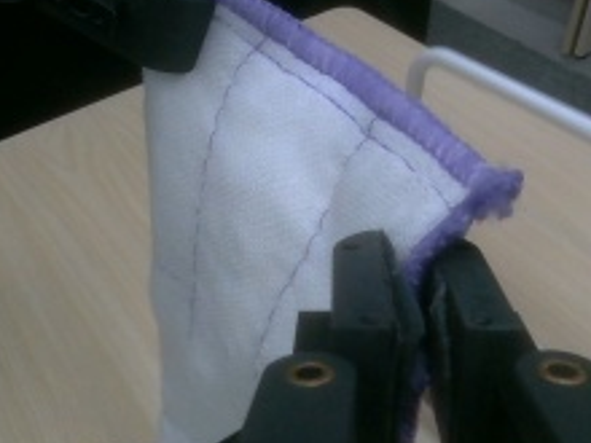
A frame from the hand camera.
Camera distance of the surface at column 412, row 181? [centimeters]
around 9.9 centimeters
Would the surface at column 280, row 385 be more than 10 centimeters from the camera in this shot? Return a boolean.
false
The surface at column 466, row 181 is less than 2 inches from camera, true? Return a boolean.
false
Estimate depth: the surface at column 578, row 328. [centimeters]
around 35.4 centimeters
